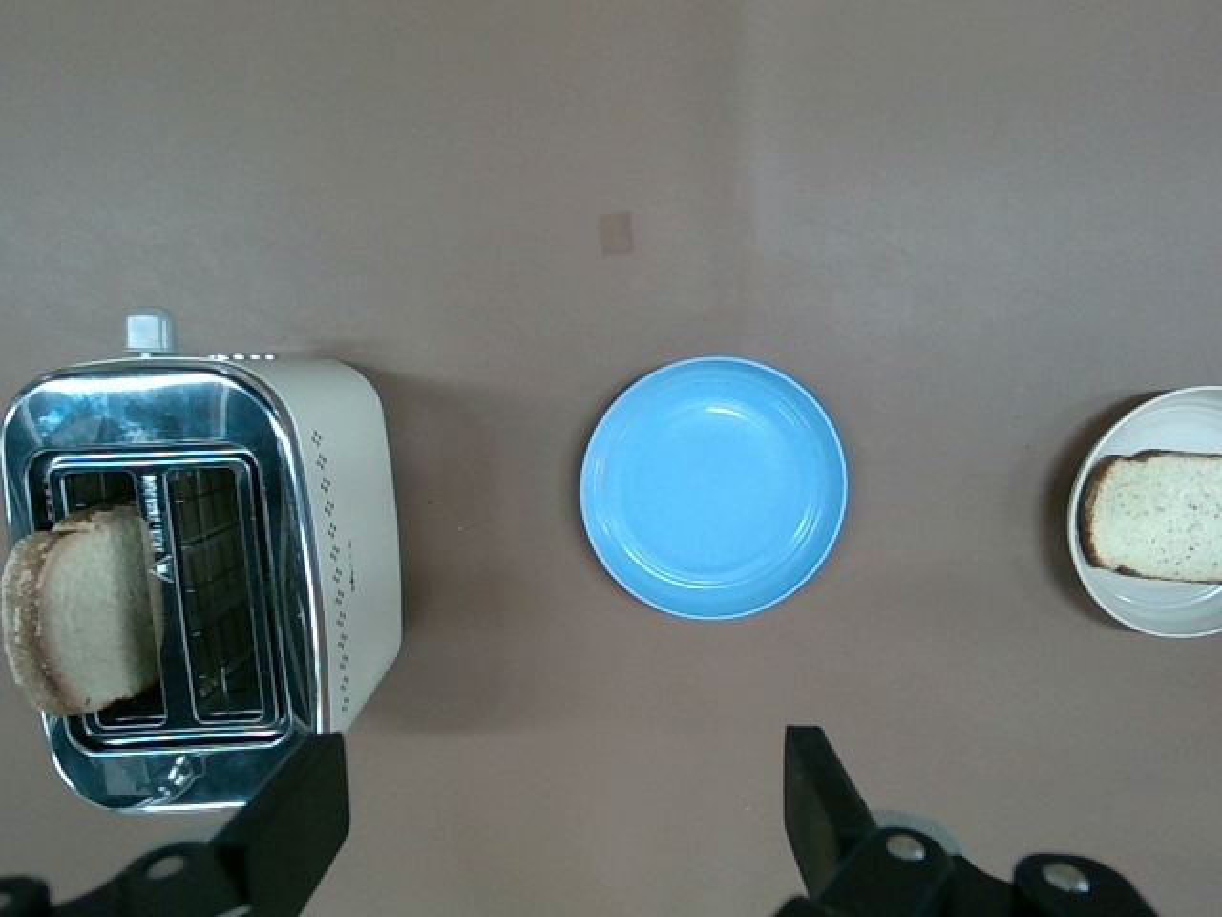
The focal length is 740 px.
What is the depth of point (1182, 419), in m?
0.566
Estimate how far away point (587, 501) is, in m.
0.548
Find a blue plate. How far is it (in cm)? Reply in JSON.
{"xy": [715, 476], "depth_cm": 56.3}
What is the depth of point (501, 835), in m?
0.610
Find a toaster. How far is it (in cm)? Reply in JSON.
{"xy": [249, 457], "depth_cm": 37.7}
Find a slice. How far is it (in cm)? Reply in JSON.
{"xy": [1152, 505], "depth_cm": 56.6}
